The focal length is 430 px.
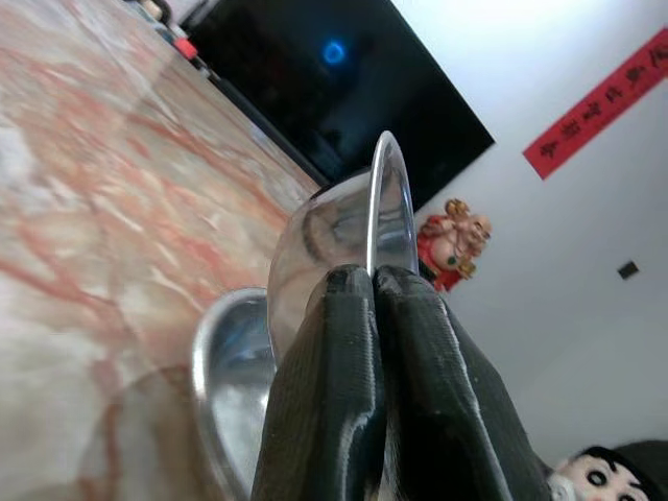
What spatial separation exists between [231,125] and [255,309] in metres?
0.55

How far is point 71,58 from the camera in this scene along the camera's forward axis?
1.348ft

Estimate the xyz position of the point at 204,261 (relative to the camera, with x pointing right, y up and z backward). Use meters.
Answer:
(-0.108, -0.004, -0.331)

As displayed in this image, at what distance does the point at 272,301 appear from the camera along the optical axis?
0.491 feet

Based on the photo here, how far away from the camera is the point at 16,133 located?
26.6 cm

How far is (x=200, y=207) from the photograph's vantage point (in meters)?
0.40

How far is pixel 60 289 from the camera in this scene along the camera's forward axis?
0.21m

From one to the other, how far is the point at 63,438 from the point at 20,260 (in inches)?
3.69

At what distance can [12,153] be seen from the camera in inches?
9.78

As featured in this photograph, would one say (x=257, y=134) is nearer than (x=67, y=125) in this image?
No

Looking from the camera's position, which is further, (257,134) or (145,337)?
(257,134)

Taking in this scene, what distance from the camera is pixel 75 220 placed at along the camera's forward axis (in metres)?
0.25

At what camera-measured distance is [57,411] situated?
163 millimetres

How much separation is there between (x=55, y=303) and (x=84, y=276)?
0.03 meters

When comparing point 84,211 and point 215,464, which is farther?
point 84,211

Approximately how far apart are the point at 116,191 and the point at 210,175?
0.557 ft

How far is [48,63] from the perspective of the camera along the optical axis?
0.37m

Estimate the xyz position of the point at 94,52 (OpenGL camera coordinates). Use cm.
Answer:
(-27.9, 23.1, -46.9)

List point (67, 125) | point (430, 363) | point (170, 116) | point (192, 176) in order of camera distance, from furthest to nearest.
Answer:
point (170, 116) → point (192, 176) → point (67, 125) → point (430, 363)

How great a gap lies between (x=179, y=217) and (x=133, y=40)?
45.2 cm

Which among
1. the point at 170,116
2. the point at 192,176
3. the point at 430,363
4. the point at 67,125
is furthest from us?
the point at 170,116

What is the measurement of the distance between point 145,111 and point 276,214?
19.2cm

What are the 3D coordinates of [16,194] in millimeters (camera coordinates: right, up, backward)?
(-179, 35, -229)
